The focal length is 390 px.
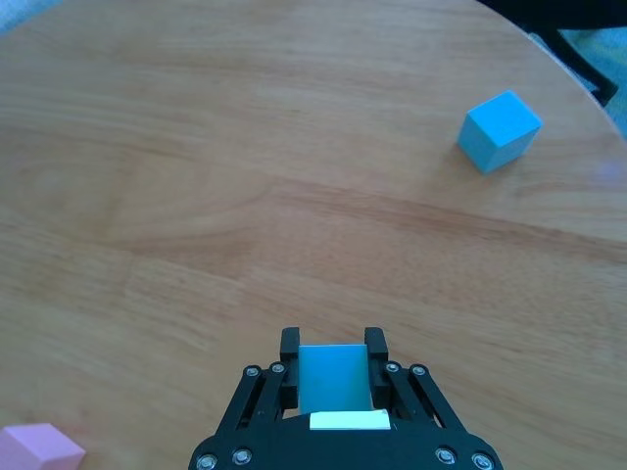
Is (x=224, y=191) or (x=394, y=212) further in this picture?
(x=224, y=191)

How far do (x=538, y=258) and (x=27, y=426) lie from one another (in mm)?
293

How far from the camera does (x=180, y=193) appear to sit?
0.27m

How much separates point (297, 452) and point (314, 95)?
246mm

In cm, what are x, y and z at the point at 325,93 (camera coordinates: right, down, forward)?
(1.2, -10.7, 28.3)

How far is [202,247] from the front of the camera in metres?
0.25

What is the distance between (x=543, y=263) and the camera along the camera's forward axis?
216 mm

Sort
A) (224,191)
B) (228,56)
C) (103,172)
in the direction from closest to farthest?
(224,191) → (103,172) → (228,56)

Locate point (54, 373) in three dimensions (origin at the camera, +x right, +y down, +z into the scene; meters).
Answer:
(-0.153, 0.081, 0.228)

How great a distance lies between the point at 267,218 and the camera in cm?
25.0

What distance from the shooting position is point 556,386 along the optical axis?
0.19m

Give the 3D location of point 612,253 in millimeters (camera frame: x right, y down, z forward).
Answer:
(170, 8, 213)

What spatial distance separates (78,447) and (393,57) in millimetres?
324

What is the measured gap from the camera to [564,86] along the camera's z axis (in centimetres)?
25.8

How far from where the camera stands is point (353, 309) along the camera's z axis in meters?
0.22

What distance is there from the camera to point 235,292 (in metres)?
0.23

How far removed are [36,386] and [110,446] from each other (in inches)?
2.45

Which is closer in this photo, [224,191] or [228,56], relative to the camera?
[224,191]

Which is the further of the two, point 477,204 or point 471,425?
point 477,204

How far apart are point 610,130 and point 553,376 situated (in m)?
0.16

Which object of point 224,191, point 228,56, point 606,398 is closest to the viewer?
point 606,398

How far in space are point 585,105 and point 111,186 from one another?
1.082 feet

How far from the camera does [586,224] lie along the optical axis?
0.22 m
